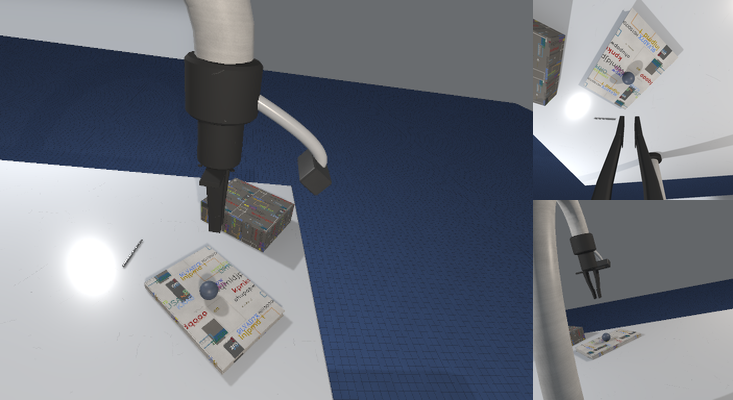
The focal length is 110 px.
Query: what is distance of the surface at (x=680, y=24) to the camera
Result: 210 mm
Query: Need the camera-distance difference: the surface at (x=665, y=128) minus the surface at (x=687, y=94).
Result: 83 mm
Query: Estimate depth: the ball at pixel (x=628, y=78).
Result: 229 mm
Query: What distance is the surface at (x=571, y=97) from the camera at?
Result: 301 mm
Query: Determine whether the surface at (x=698, y=79) or the book at pixel (x=633, y=57) is closer to the camera.
Result: The book at pixel (x=633, y=57)
Query: Find the depth of the surface at (x=544, y=127).
Result: 368 mm
Query: Looking at this photo, what's the depth of the surface at (x=634, y=176)?
Result: 639 mm
